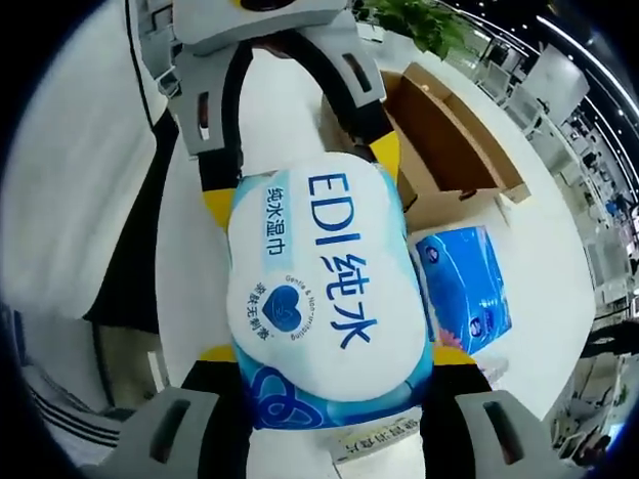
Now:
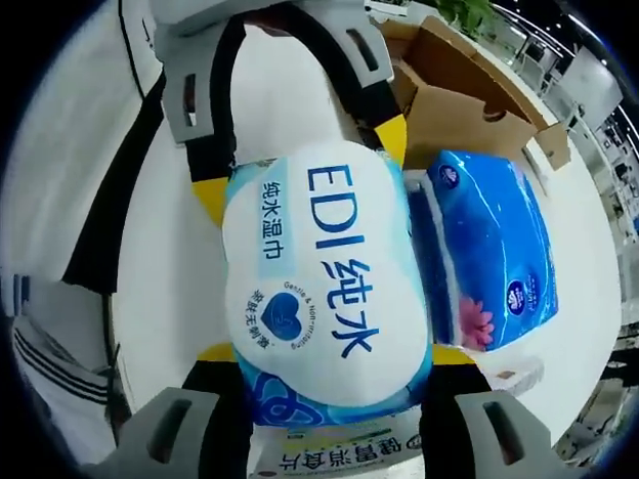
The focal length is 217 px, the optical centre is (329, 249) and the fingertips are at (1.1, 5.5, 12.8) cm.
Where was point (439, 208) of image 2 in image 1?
[424, 273]
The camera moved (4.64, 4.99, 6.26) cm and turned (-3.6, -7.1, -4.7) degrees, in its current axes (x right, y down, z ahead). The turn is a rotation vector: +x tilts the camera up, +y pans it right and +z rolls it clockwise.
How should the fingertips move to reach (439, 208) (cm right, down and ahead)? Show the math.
Same point in image 1: (424, 273)
Lens distortion: too large to triangulate
Depth by eye: about 13.4 cm
Right of the camera: about 7.6 cm
Down from the camera: about -2.8 cm
From the fingertips = (right, down, depth) - fingertips = (7.6, -2.8, 13.4) - (1.1, 5.5, 12.8) = (6.5, -8.3, 0.6) cm
Is that point where the fingertips would close? no
